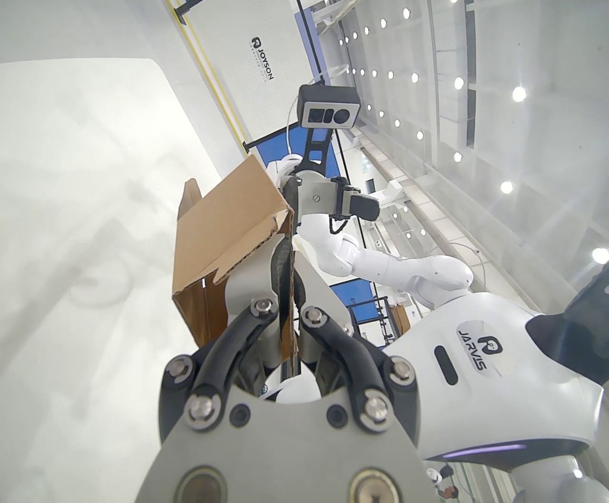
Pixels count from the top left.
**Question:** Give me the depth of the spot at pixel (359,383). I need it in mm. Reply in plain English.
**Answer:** The spot at pixel (359,383) lies at roughly 65 millimetres from the camera.

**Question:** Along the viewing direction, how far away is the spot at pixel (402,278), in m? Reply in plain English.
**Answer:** From the viewpoint of this photo, the spot at pixel (402,278) is 0.612 metres away.

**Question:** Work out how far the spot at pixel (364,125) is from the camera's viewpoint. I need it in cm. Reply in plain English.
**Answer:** The range from the camera to the spot at pixel (364,125) is 673.9 centimetres.

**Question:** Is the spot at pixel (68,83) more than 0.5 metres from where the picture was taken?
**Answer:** nope

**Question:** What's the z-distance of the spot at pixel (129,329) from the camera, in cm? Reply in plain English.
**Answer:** The spot at pixel (129,329) appears at a camera distance of 28.0 centimetres.

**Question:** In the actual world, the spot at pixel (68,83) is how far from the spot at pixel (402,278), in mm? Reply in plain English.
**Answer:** Measured in 3D, the distance from the spot at pixel (68,83) to the spot at pixel (402,278) is 747 millimetres.

